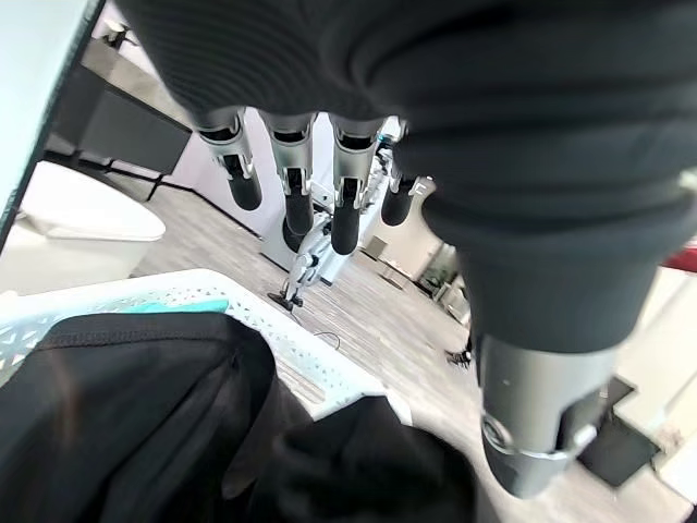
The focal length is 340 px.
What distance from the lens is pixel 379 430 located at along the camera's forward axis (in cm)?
16.6

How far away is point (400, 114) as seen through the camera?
0.063 metres

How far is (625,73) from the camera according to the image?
44 millimetres

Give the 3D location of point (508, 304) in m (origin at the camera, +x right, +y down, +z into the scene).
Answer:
(0.032, 0.005, 0.073)

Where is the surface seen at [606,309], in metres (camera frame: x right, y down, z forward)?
(0.050, 0.006, 0.068)

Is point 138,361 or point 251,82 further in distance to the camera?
point 138,361

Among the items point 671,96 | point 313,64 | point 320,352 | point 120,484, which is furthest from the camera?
point 320,352

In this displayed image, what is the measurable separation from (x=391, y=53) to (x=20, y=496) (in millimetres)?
212

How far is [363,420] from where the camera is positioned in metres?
0.171

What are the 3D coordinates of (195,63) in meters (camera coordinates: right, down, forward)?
(-0.035, -0.047, 0.074)

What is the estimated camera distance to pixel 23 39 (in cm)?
17.1

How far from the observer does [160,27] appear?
6.7 centimetres

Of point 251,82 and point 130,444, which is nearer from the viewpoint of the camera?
point 251,82

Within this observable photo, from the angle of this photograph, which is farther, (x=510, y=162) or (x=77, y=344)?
(x=77, y=344)

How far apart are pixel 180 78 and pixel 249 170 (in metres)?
0.084

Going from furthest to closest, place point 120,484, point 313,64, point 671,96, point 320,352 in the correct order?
1. point 320,352
2. point 120,484
3. point 313,64
4. point 671,96

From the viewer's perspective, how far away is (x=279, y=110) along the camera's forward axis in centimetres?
8.4

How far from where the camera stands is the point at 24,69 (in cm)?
17.9

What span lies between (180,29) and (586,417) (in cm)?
12.7

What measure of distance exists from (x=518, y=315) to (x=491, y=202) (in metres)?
0.027

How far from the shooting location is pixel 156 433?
0.580 feet

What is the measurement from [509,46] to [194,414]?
20.7cm

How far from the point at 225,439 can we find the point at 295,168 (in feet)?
0.498
